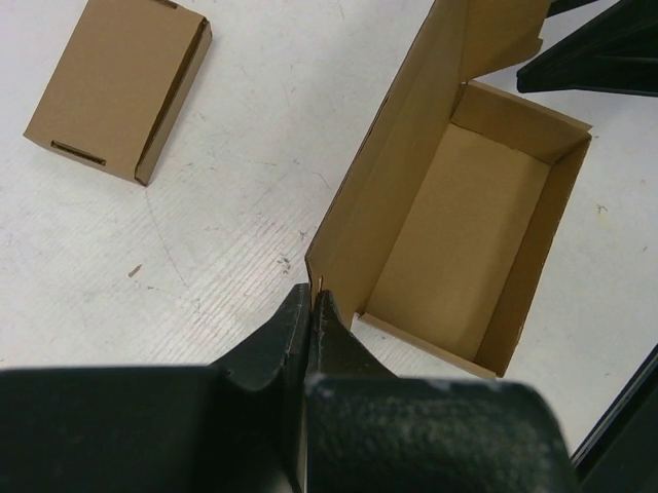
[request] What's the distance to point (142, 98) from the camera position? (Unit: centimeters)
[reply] 28.2 cm
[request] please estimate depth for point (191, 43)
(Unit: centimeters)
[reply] 28.9 cm
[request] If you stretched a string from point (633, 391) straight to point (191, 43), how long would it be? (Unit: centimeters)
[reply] 43.3 cm
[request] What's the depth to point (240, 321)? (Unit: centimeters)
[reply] 30.0 cm
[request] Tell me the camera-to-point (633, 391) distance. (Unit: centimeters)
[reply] 31.9 cm
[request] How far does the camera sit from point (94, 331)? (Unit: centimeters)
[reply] 29.1 cm
